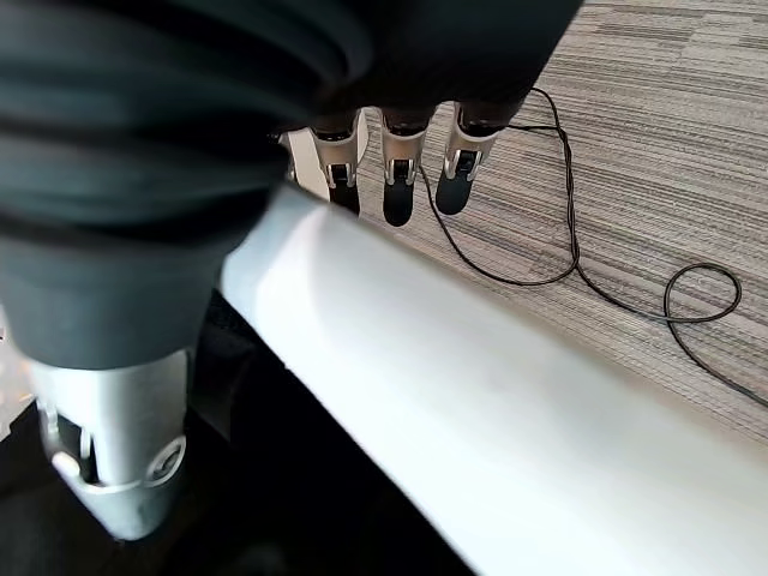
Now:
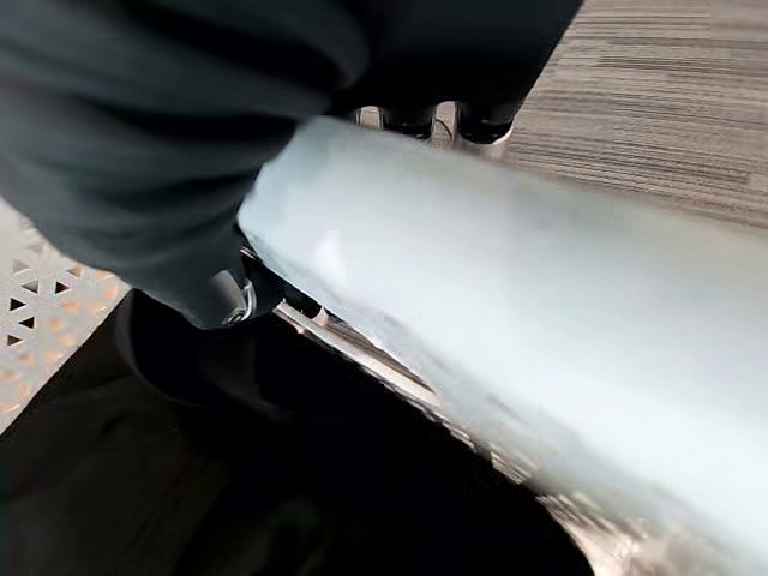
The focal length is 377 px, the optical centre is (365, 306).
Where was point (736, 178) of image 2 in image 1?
out of view
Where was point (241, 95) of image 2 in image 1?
on the gripper
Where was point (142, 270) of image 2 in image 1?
on the gripper
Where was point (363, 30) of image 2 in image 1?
on the gripper
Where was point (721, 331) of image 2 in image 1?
out of view
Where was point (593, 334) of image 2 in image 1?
out of view
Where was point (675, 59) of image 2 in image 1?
out of view
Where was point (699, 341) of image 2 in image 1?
out of view
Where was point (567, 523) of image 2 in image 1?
out of view
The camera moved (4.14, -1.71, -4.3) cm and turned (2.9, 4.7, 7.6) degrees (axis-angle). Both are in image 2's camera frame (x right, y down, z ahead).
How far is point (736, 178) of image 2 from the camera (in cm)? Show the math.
Match in image 1: out of view, so can't triangulate
Depth ≈ 49.0 cm
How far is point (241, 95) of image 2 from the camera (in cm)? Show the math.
Match in image 1: it moves with the camera, so can't triangulate
Depth ≈ 4.1 cm
